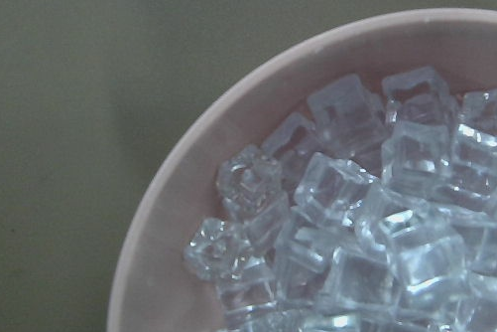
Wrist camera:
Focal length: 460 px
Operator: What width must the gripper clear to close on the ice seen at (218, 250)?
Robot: about 23 millimeters
